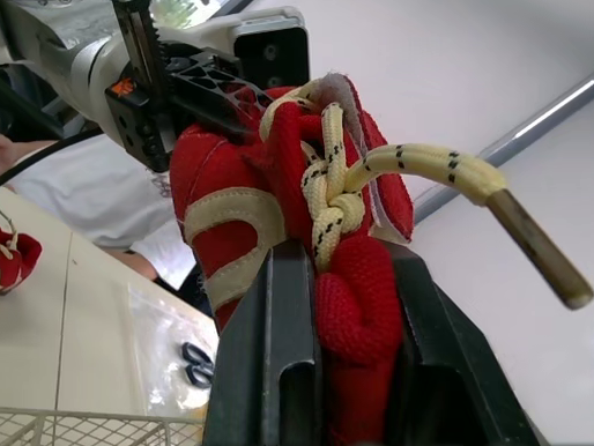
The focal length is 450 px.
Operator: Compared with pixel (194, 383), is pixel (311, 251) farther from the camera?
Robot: no
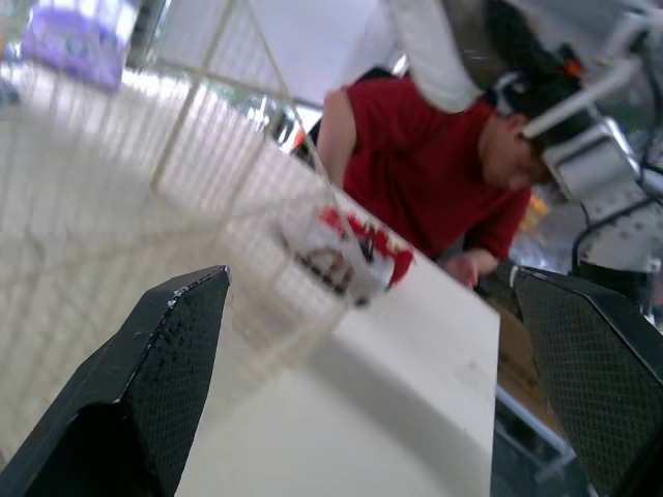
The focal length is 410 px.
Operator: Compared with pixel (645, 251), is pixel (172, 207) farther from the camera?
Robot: yes
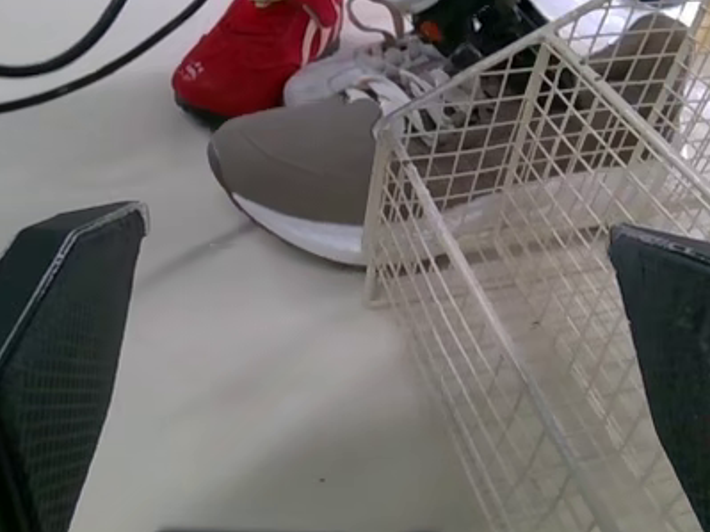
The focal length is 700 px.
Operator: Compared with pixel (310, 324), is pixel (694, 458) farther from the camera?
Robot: no
